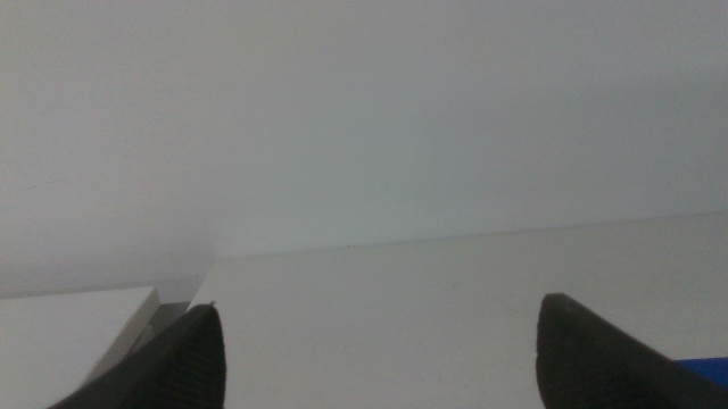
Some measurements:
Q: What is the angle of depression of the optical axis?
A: 20°
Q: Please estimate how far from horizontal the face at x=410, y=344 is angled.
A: 0°
